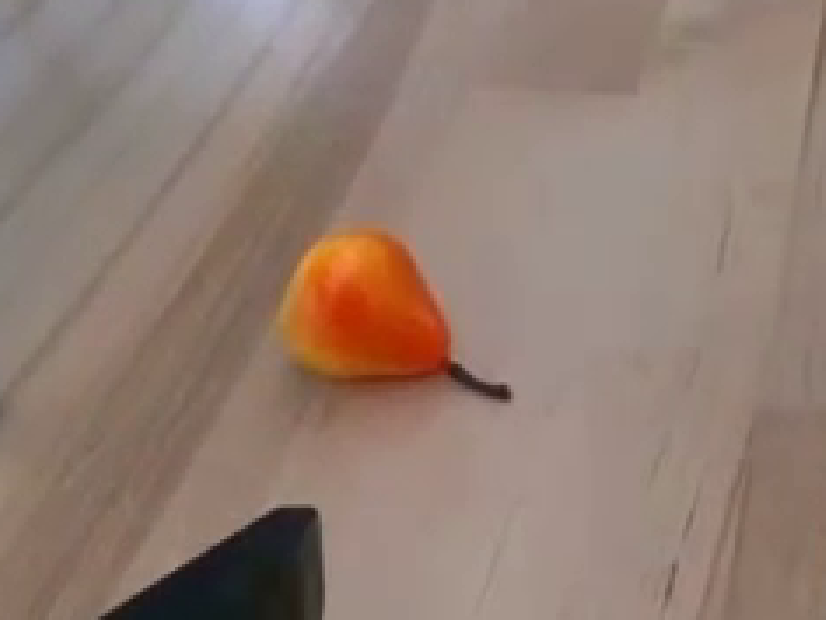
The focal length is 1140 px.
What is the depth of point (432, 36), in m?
0.344
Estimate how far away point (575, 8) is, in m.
0.347
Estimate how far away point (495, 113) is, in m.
0.313
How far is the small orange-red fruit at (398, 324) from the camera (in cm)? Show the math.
Real size ≈ 2.9 cm
Opposite edges: (392, 380), (408, 245)
Size in pixels = √((408 − 392)² + (380 − 245)²) = 136 px
Distance from the camera = focal length × real size / size in pixels = 1140 × 2.9 / 136 = 24.3 cm
